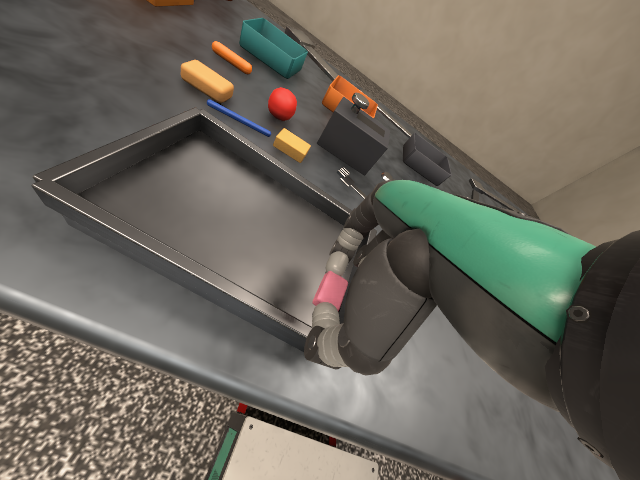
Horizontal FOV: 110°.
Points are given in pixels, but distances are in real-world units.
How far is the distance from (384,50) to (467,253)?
16.554 ft

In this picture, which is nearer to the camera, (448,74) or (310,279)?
(310,279)

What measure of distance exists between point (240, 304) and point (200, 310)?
0.062m

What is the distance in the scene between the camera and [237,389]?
21.0cm

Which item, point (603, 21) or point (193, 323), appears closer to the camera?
point (193, 323)

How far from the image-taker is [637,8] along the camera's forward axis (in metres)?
2.904

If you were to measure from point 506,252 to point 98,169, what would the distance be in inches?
11.49

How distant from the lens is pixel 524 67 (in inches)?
139.39

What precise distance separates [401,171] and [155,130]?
56.0cm

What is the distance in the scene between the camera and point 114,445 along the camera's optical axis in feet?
2.254

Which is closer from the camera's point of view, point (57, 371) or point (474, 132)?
point (57, 371)

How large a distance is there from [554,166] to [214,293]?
644.4cm

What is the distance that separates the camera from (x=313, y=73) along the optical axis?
0.694 meters

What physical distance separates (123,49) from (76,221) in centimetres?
36.5

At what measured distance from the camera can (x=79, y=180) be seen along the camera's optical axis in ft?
0.624

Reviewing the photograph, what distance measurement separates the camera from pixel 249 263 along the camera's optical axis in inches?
9.38

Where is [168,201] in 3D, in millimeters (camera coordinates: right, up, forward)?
(-156, 40, 232)

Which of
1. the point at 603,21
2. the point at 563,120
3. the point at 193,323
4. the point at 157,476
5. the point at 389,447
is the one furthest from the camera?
the point at 563,120

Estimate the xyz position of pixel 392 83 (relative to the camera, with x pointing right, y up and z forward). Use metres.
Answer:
(1.322, 2.854, 4.115)

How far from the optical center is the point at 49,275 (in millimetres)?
188

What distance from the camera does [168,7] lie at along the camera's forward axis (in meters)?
0.496

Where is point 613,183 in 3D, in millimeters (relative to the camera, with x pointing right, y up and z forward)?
(5087, 979, 3911)

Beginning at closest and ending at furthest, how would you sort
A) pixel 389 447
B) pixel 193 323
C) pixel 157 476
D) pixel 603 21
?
pixel 193 323 → pixel 389 447 → pixel 157 476 → pixel 603 21
